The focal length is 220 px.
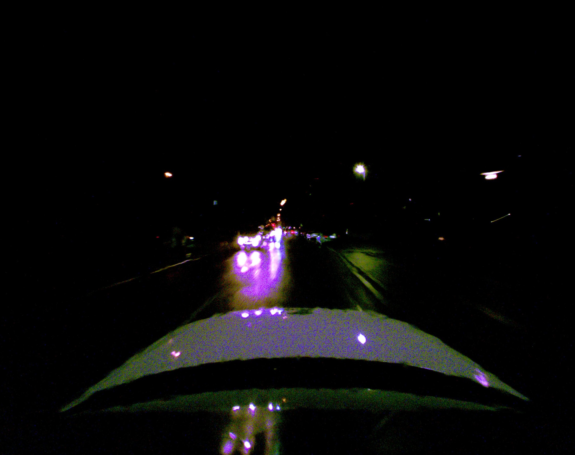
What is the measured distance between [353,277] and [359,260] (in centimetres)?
372

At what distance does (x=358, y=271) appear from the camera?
7.56 m

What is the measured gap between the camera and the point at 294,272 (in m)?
7.54

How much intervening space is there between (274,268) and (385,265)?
4353 mm

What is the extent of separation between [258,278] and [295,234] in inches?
2313

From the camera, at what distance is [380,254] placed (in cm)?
1287

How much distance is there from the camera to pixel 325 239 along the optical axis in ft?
70.0

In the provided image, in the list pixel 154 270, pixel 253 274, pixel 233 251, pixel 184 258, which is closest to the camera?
pixel 253 274

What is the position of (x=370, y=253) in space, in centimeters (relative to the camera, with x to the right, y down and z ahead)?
(473, 162, 1287)

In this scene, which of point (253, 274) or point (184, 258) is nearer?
point (253, 274)

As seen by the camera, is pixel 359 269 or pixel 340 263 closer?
pixel 359 269

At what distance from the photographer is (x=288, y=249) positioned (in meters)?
16.3

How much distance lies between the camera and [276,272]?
7.80 m

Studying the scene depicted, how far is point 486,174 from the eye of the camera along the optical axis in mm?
13802

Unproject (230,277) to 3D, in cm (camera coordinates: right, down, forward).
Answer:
(-198, 163, 699)

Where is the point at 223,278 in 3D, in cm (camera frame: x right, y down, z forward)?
(-218, 165, 689)

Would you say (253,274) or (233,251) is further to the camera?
(233,251)

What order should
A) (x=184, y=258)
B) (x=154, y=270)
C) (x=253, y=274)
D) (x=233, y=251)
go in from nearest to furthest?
(x=253, y=274) < (x=154, y=270) < (x=184, y=258) < (x=233, y=251)

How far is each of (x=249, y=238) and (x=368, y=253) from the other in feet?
30.2

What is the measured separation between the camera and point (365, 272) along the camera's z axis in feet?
23.4

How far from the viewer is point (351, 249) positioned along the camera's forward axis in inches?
681

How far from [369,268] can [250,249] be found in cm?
1132

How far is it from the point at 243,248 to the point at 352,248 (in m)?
8.88
